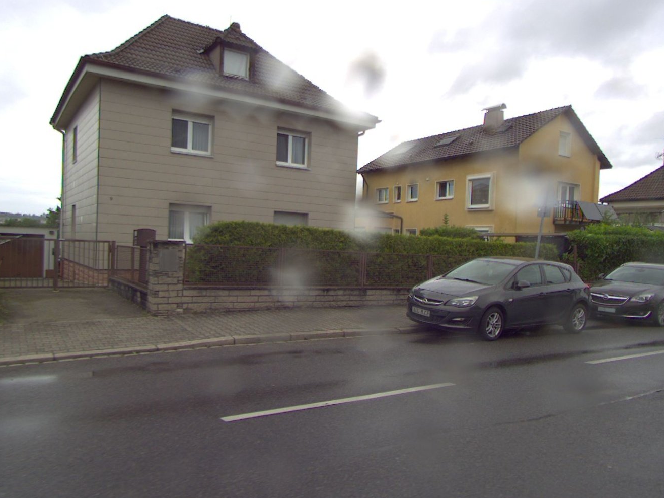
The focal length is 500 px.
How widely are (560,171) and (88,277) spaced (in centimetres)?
2566

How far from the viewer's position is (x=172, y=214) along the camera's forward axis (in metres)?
15.9

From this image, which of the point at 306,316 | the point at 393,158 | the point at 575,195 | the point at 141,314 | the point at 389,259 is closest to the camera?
the point at 141,314

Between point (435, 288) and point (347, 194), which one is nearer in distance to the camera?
point (435, 288)

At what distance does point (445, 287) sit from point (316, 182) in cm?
986

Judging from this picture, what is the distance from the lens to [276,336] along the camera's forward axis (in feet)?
27.7

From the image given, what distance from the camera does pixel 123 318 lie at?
28.6ft

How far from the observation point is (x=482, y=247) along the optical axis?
16.0 meters

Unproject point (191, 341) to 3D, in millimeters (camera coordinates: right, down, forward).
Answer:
(-2187, 1380, 7502)

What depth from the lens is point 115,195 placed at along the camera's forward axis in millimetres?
14352

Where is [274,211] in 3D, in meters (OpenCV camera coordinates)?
(-2.12, -1.32, 17.86)

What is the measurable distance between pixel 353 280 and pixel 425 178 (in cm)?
2000

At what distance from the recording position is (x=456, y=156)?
2980 cm

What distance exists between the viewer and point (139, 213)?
48.5ft

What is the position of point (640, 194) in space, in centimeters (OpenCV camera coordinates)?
(2520, -427, 4358)

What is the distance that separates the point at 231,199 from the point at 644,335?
11822mm

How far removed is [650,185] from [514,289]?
41282mm

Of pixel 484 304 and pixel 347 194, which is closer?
pixel 484 304

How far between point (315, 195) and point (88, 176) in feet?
26.0

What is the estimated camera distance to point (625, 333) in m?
11.0

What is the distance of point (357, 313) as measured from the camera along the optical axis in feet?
36.4

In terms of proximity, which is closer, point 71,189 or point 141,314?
point 141,314

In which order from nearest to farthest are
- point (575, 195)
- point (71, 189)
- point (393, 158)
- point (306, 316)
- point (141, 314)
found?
point (141, 314) < point (306, 316) < point (71, 189) < point (575, 195) < point (393, 158)
